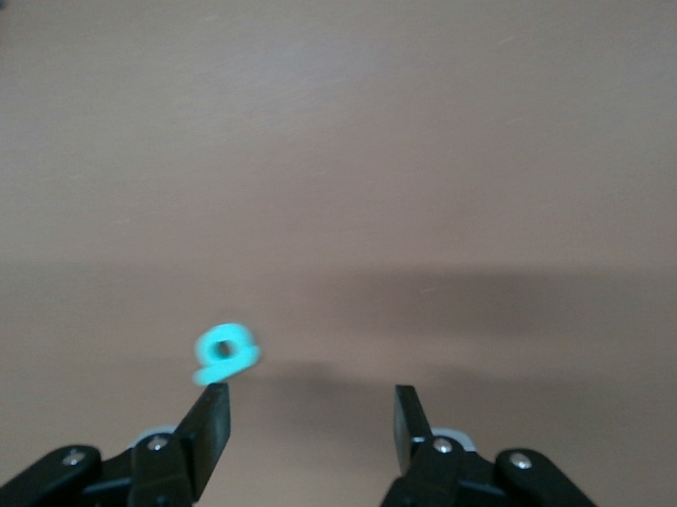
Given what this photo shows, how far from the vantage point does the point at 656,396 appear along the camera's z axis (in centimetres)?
19.7

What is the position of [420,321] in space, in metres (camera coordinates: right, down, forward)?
(0.039, 0.033, 0.202)

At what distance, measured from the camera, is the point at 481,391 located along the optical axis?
0.671ft

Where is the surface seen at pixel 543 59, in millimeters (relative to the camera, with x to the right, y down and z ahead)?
(89, -86, 178)

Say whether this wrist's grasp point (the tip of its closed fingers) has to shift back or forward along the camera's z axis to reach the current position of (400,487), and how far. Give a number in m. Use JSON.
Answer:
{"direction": "back", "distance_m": 0.074}

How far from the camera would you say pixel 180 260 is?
208mm

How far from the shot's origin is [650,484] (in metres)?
0.205

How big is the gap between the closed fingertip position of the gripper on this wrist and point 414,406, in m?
0.046

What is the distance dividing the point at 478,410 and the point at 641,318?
89mm

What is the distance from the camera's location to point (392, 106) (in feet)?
0.614

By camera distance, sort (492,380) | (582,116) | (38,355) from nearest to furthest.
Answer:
(582,116) → (492,380) → (38,355)

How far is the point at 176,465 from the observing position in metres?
0.104

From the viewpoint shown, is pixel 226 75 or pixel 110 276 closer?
pixel 226 75

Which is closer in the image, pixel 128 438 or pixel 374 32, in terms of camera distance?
pixel 374 32

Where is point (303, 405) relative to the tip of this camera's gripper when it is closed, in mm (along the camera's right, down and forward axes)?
(-9, 19, 51)

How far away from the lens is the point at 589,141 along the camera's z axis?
182mm

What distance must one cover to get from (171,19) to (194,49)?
1.7 cm

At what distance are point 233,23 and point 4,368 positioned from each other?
223 mm

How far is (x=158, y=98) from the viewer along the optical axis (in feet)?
0.643

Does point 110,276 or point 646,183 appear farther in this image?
point 110,276

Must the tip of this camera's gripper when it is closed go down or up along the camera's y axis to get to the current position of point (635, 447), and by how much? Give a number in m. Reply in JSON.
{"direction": "down", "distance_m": 0.036}

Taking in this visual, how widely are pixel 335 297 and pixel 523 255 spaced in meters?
0.092

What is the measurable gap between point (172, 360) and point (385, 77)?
0.586ft

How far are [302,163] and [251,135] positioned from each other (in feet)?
0.091

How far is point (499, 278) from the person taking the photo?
7.68 inches

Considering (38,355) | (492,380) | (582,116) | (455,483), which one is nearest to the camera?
(455,483)

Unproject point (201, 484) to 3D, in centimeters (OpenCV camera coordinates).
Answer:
(-4.3, 7.0, 12.4)
